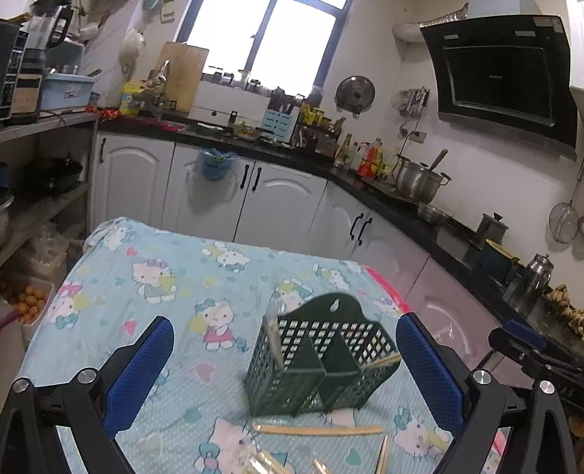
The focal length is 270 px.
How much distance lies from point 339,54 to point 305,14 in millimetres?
425

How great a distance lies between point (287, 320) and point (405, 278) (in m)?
0.659

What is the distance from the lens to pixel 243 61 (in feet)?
5.344

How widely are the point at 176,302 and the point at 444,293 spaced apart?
68.8 cm

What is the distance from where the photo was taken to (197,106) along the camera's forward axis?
62.89 inches

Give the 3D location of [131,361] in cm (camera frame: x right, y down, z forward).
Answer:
(-5.3, 4.1, 7.2)

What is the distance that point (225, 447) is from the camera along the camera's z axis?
0.774 ft

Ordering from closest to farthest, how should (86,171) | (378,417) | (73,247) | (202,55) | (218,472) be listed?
(218,472) < (378,417) < (73,247) < (86,171) < (202,55)

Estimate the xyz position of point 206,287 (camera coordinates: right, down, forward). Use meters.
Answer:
(-0.164, 0.096, 0.499)

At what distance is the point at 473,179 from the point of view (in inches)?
46.48

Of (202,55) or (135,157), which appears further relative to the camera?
(202,55)

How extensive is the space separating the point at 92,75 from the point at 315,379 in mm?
1391

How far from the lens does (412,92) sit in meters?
1.642

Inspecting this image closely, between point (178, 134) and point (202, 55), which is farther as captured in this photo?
point (202, 55)

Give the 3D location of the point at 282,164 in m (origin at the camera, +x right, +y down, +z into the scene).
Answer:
(-0.047, -0.371, 1.369)

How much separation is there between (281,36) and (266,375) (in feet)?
6.922

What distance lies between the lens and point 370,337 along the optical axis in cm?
36.3

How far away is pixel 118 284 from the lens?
1.343 ft

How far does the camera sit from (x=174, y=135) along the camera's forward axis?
1.155 meters

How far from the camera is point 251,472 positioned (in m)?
0.216

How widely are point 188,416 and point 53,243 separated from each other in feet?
3.149

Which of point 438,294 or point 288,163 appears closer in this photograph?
point 438,294

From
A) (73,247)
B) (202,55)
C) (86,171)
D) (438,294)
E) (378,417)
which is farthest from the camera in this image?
(202,55)
